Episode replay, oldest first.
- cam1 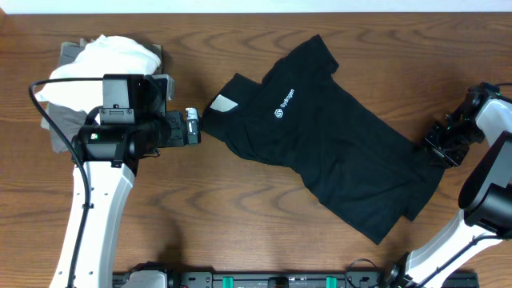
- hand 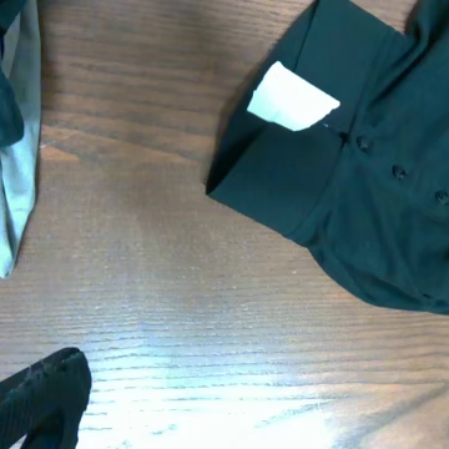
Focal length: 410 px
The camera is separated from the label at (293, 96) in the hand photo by 31.2 centimeters.
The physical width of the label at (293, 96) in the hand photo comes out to 5.3 centimeters.
